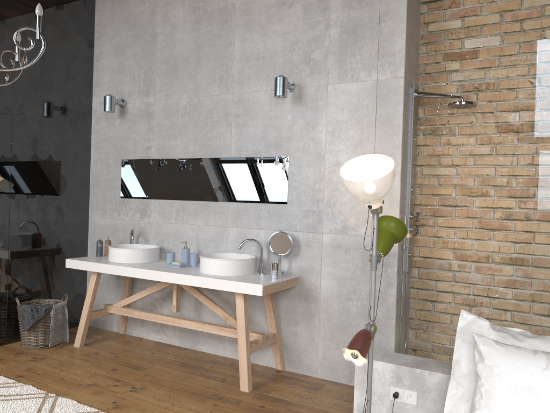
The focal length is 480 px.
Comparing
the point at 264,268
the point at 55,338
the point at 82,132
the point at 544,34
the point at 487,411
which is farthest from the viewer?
the point at 82,132

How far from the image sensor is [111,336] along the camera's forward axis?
4508mm

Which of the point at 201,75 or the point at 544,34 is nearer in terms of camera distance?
the point at 544,34

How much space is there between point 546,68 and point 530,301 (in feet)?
3.82

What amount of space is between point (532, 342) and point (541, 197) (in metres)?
0.72

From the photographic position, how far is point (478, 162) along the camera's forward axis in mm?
2514

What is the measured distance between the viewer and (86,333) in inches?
165

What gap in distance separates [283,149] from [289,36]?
2.93 feet

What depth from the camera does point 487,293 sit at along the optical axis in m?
2.49

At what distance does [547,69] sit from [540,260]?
95 cm

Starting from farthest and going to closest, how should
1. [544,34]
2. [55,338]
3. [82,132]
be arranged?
1. [82,132]
2. [55,338]
3. [544,34]

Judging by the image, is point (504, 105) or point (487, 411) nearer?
point (487, 411)

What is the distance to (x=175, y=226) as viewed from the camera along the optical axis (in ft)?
14.2

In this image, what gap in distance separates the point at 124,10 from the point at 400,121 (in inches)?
128

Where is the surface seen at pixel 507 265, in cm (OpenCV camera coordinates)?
(119, 30, 244)

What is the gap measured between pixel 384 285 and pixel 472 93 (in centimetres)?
116

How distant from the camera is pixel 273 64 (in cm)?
385

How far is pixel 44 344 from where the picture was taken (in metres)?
4.16

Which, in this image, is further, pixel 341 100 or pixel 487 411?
pixel 341 100

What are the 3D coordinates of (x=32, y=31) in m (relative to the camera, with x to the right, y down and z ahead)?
(-2.18, -1.57, 4.28)

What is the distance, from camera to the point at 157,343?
4.34m

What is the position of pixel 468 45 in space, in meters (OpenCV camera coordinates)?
(1.03, -0.86, 2.54)

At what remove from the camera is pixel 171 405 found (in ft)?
10.0
